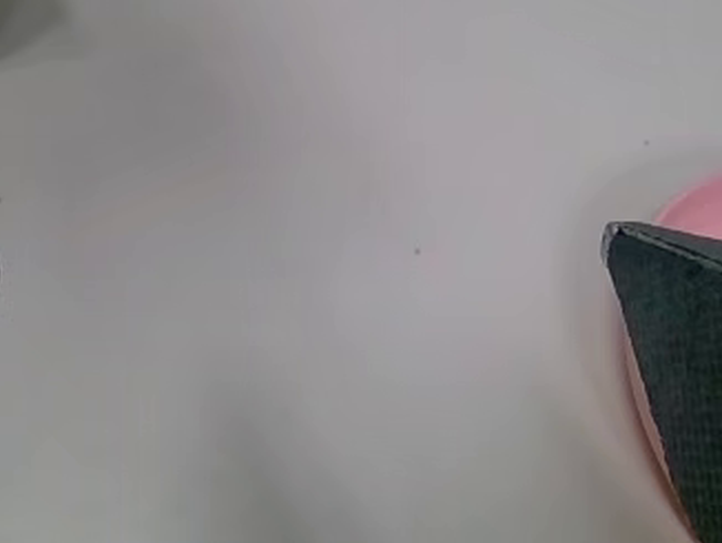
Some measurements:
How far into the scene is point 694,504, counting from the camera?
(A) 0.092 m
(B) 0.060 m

A

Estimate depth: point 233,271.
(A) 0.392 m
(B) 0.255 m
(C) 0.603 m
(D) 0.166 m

B

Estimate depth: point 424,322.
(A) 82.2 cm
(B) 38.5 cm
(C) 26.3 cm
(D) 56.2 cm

C

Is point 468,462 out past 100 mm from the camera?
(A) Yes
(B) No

A

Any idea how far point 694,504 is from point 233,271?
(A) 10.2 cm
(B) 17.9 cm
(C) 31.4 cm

B

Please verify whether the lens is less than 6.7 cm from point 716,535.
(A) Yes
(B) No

B

